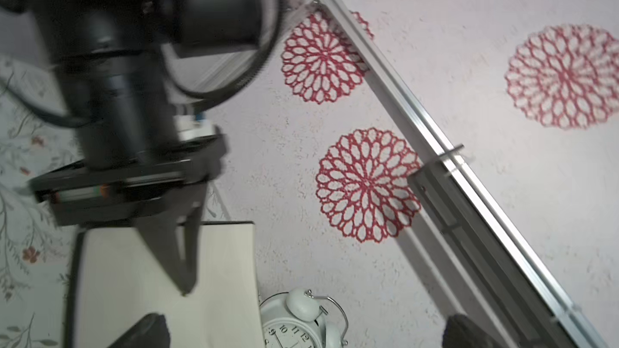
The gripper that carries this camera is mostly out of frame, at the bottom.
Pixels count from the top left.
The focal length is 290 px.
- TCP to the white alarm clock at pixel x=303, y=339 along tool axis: 8.0 in.
